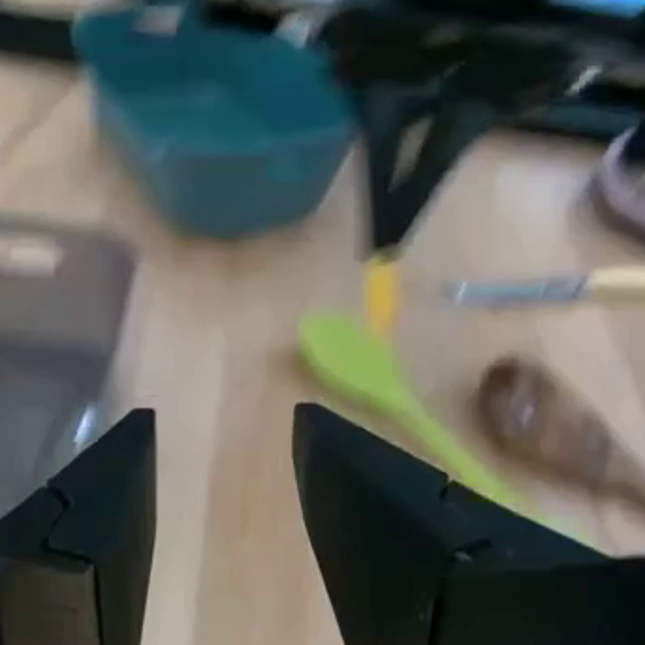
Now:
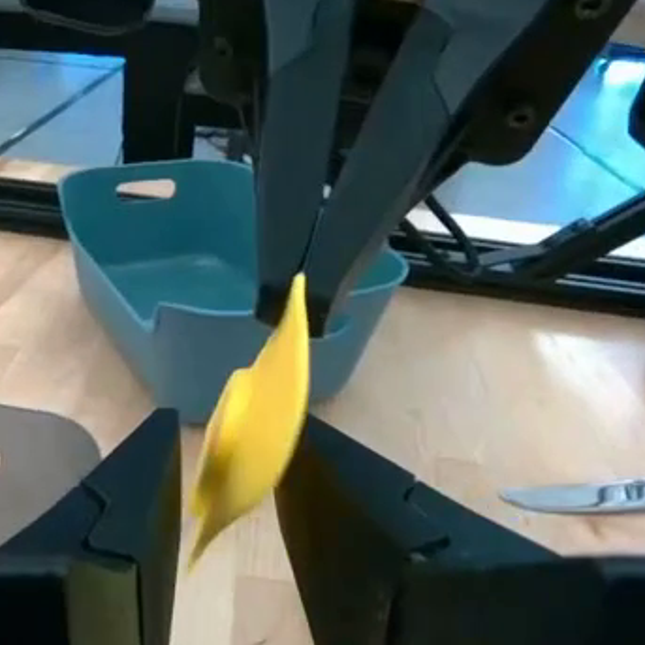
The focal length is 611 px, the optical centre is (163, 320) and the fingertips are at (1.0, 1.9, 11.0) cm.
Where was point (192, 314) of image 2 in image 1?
[197, 154]
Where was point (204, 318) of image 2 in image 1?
[206, 158]
